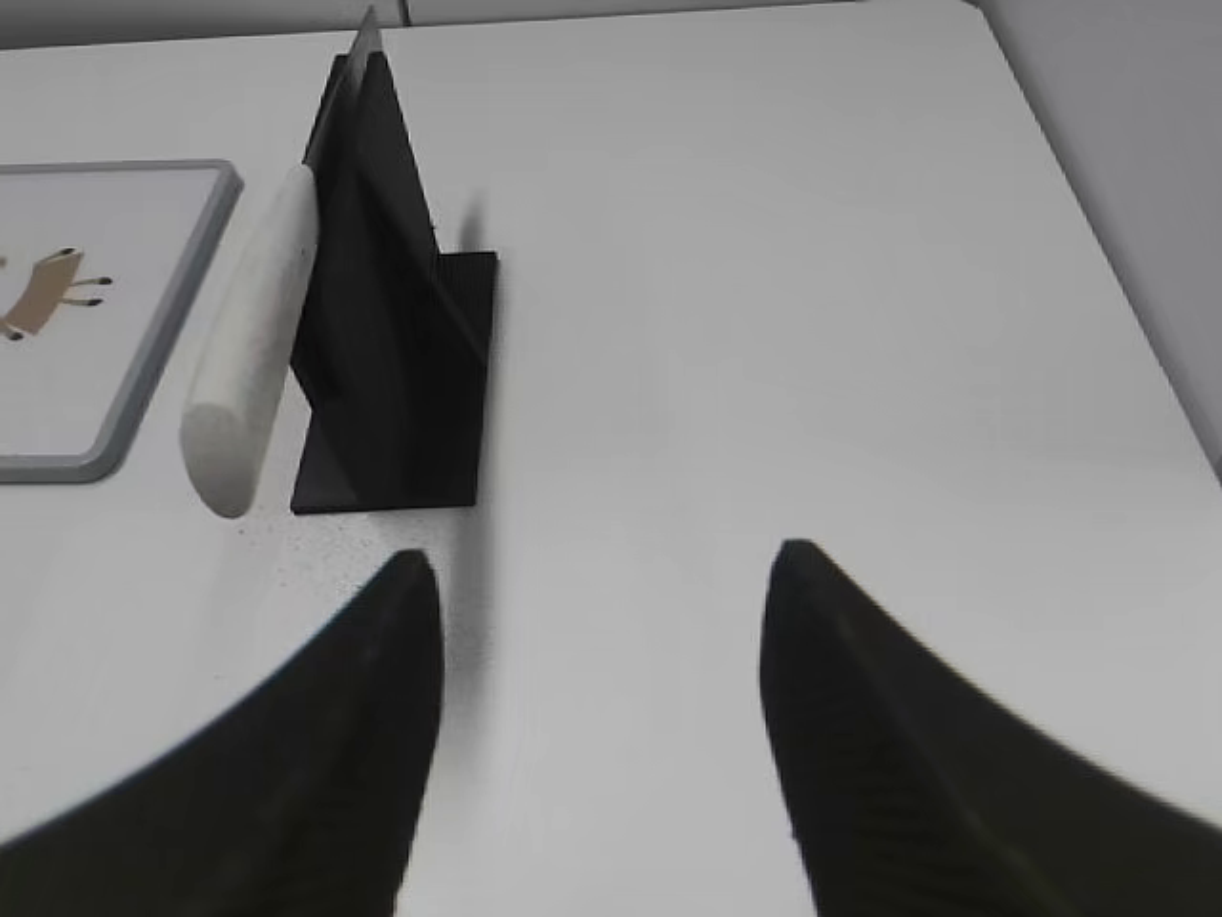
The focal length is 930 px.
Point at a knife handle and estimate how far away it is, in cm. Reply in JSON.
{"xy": [243, 363], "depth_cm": 25.3}
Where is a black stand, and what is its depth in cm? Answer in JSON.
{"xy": [396, 316], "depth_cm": 38.8}
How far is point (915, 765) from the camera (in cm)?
7.2
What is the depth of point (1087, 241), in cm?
47.3
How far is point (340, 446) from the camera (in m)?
0.364
